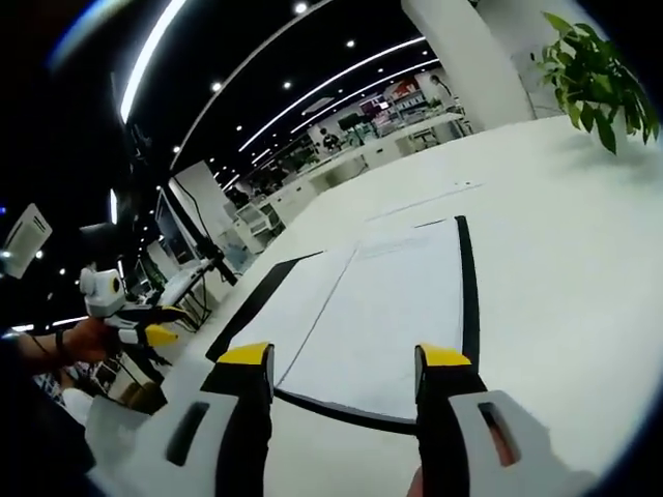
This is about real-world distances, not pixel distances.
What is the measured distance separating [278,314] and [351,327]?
174 millimetres

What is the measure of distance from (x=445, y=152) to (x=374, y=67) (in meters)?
6.21

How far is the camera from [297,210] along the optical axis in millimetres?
2836

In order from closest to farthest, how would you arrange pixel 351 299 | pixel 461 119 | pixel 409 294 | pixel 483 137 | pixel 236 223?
pixel 409 294 < pixel 351 299 < pixel 483 137 < pixel 461 119 < pixel 236 223

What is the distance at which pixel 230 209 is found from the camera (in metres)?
3.58

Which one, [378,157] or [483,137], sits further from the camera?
[378,157]

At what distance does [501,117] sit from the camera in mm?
1645

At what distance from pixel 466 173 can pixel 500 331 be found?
1.460 feet

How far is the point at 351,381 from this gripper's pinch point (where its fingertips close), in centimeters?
8.6

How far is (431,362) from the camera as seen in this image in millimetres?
86

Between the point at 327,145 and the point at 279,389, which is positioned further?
the point at 327,145

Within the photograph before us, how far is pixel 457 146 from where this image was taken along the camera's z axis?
0.70m

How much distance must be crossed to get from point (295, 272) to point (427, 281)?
1.009 ft

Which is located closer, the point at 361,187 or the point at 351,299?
the point at 351,299

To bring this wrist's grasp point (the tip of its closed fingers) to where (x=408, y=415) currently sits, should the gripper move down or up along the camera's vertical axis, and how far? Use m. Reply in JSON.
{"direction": "down", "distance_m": 0.065}

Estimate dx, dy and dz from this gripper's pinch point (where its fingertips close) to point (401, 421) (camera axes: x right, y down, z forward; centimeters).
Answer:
(4.6, 7.5, 0.8)

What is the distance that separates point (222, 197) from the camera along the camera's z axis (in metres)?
4.16

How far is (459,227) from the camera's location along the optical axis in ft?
1.00

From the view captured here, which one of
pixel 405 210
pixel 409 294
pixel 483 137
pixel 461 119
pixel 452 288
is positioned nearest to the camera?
pixel 452 288

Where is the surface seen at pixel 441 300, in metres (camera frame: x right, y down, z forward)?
(0.108, 0.050, 0.210)

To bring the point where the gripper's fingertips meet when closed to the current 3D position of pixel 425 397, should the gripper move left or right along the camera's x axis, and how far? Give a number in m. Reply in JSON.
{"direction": "right", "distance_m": 0.032}

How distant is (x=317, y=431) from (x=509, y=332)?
0.653ft

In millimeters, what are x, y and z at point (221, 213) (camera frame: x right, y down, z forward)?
(-2453, -823, 4013)

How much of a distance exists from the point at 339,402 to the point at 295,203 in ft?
9.19

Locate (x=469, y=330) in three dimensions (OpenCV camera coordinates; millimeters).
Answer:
(121, 72, 169)

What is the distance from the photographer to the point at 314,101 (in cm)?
488.8

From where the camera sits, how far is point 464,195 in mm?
377
